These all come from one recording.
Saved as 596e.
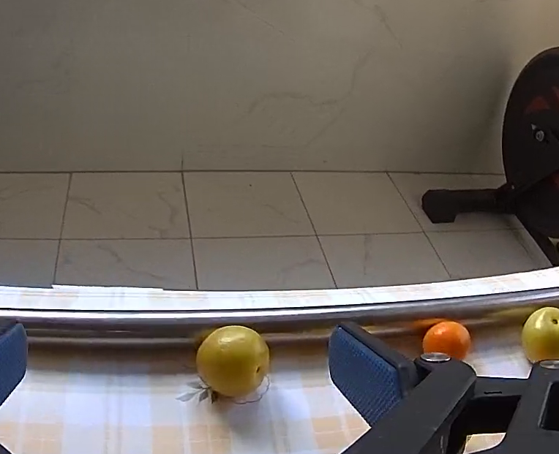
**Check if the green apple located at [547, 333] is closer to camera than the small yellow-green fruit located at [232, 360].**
No

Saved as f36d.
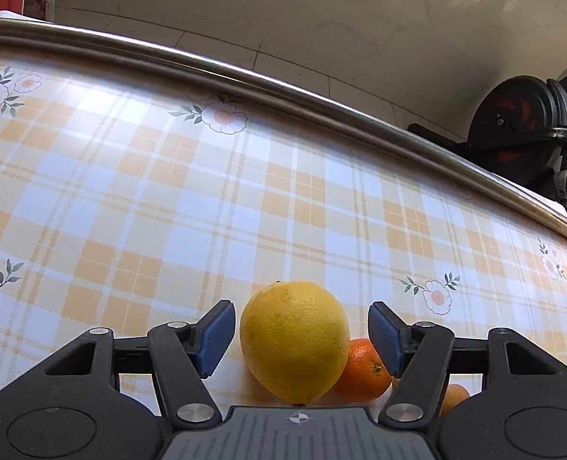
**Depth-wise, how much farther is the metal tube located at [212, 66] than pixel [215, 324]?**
That's about 0.5 feet.

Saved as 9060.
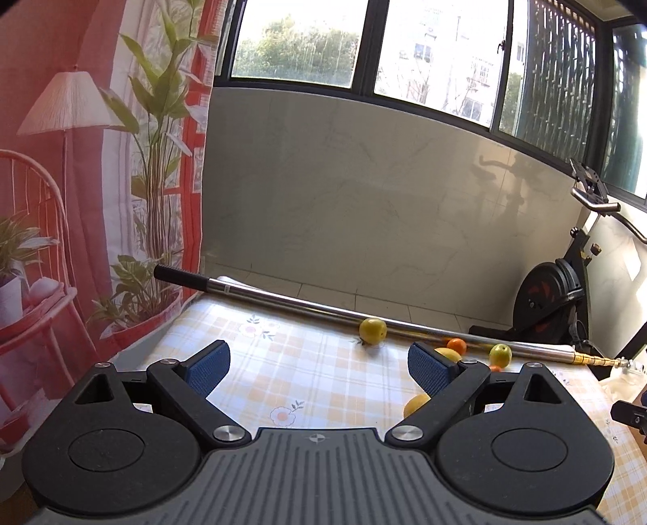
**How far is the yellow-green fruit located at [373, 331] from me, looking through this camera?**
The depth is 1.7 feet.

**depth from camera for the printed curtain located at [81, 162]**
Estimated at 1.5 feet.

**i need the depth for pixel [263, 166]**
That's 4.7 feet.

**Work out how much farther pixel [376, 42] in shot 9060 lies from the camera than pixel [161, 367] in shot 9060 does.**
Pixel [376, 42] in shot 9060 is 3.6 feet farther back.

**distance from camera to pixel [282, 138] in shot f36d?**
Roughly 1.0 feet from the viewpoint.

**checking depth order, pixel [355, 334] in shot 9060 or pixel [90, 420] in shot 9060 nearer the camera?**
The nearer one is pixel [90, 420] in shot 9060.

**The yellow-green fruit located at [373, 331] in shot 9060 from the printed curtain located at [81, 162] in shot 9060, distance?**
About 2.2 feet apart.

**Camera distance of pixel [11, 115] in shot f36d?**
Depth: 0.7 feet.

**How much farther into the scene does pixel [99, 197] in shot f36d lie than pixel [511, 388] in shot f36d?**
0.5 feet.

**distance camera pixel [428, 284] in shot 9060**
Approximately 5.1 feet.

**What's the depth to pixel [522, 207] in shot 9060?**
I'd say 4.3 feet.

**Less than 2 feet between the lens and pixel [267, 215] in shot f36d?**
Yes

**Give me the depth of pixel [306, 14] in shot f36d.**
The camera is 3.6 feet from pixel [306, 14] in shot f36d.

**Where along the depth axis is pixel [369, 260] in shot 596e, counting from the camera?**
Looks like 4.2 feet.

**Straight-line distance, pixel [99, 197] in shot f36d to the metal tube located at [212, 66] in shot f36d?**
Looks like 0.5 feet.

